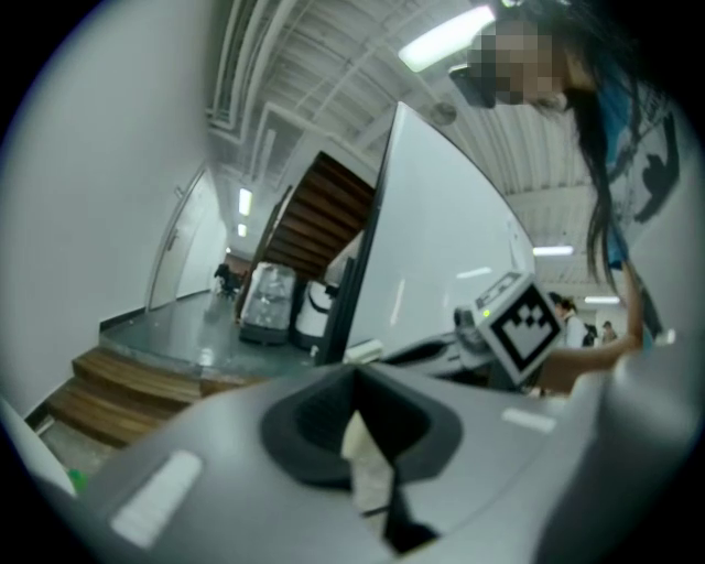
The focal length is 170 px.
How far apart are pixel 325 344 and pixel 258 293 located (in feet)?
7.342

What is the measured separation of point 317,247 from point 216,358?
2.410 meters

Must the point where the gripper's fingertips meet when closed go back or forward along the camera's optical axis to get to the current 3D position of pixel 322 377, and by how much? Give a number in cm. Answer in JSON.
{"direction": "back", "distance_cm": 2.8}

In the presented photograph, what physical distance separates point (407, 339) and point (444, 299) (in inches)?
5.48

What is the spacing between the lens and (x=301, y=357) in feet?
6.507

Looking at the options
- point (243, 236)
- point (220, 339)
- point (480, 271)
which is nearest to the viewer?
point (480, 271)

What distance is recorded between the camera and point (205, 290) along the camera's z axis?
11.705ft

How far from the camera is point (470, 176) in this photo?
1.553 ft

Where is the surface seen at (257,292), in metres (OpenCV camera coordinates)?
(-1.336, 0.140, 2.091)

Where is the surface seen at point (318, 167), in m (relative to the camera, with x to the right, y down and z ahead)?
(-0.468, -1.528, 1.923)

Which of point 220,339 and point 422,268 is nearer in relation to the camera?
point 422,268

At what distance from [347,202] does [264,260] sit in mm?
1848

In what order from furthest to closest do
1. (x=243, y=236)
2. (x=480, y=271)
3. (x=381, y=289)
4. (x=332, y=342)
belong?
(x=243, y=236) → (x=480, y=271) → (x=381, y=289) → (x=332, y=342)

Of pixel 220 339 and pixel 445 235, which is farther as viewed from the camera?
pixel 220 339

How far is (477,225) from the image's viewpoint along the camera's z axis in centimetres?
45.0

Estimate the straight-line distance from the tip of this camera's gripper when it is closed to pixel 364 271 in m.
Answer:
0.186

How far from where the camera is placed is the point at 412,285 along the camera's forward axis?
0.322 meters

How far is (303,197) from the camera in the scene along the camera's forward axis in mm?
2235

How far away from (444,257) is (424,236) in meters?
0.077

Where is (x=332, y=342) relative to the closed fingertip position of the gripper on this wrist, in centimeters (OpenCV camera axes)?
(-4.2, 3.9, 13.5)

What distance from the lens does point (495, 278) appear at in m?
0.478

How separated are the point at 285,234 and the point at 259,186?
1039 mm

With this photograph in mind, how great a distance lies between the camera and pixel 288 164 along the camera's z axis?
75.01 inches

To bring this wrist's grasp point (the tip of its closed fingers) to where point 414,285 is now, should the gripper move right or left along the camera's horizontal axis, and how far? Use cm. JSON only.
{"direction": "right", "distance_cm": 11.6}

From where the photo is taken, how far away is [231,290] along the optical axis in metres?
4.570

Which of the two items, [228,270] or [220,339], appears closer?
[220,339]

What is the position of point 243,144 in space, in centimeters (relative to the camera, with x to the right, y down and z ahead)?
(-140.8, -176.5, 151.3)
